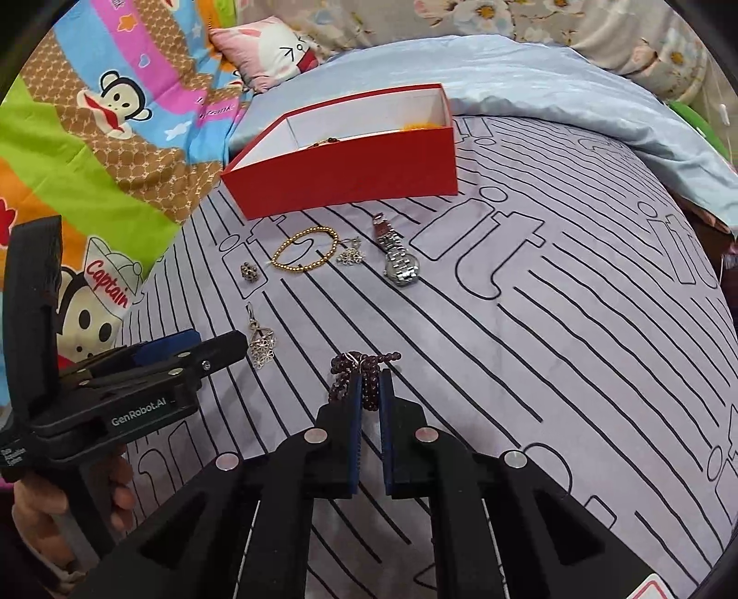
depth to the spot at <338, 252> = 22 cm
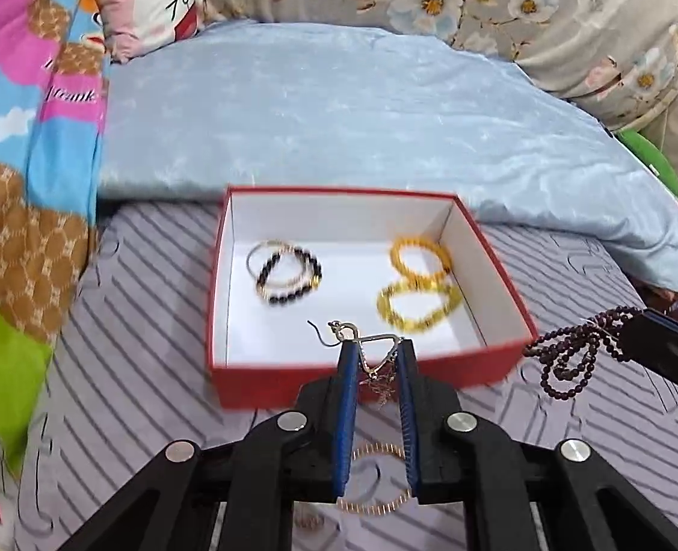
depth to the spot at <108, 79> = 52 cm
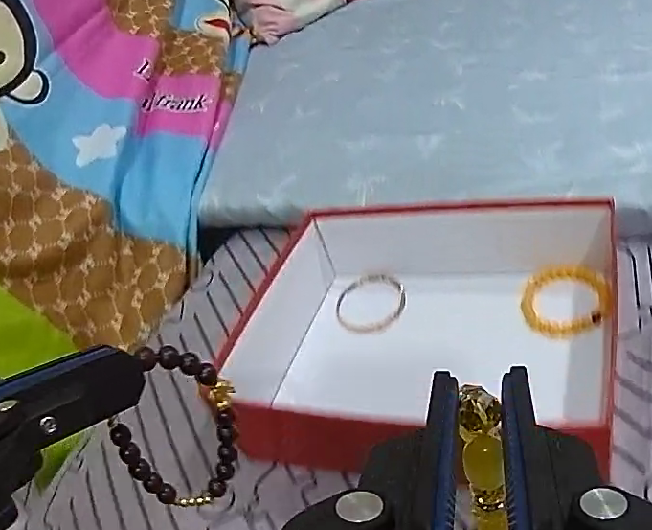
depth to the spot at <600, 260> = 38 cm
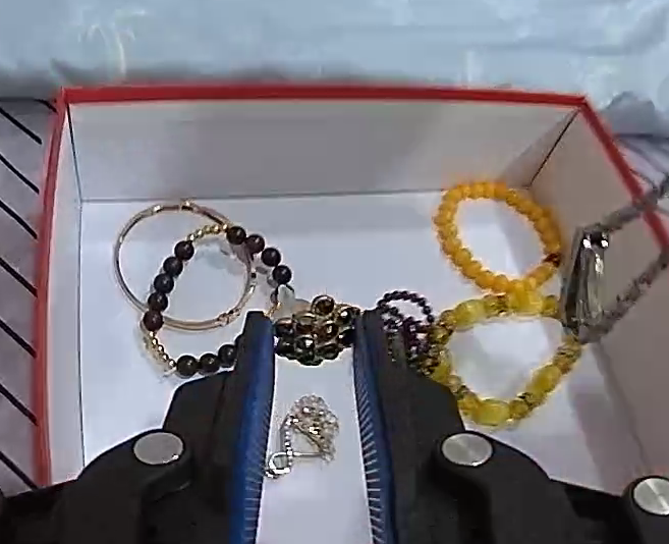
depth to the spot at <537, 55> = 32 cm
